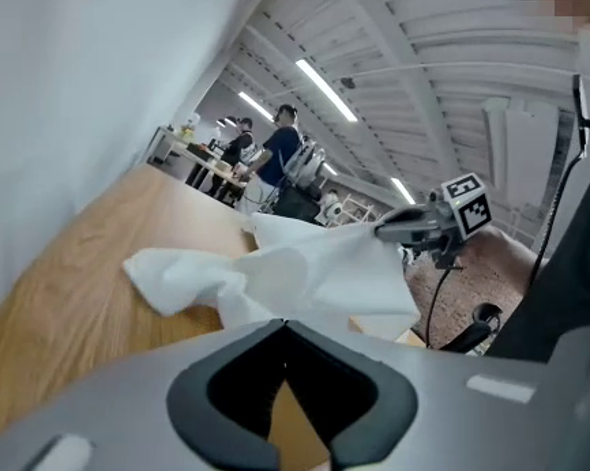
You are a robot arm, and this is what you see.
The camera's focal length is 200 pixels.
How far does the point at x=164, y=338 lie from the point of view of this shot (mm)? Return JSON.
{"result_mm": 197}
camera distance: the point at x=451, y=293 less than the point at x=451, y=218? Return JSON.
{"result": false}
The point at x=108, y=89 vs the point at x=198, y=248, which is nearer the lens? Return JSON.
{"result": "point at x=198, y=248"}
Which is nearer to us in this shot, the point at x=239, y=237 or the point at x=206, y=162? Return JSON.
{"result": "point at x=239, y=237"}
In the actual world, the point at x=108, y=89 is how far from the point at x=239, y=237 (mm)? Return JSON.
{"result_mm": 901}
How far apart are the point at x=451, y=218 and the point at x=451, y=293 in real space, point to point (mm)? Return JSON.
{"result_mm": 5147}
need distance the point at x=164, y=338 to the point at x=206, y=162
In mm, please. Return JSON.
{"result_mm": 1993}
